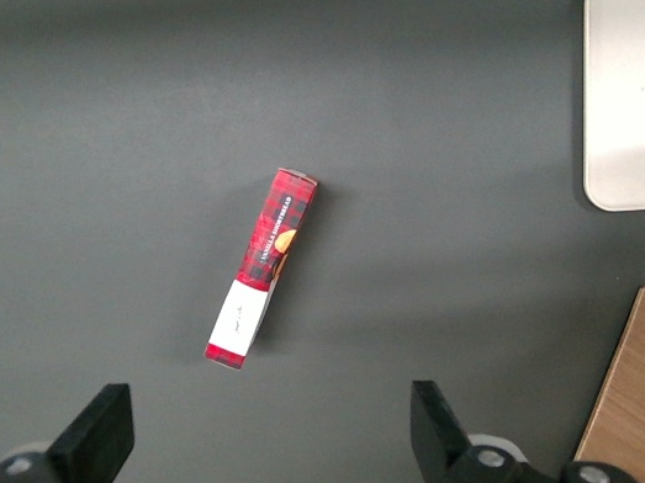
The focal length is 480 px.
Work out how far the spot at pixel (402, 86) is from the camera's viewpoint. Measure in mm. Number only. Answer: 534
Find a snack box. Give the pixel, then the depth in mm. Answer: (262, 266), 483 mm
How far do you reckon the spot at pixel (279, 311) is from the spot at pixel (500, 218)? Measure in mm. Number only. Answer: 278
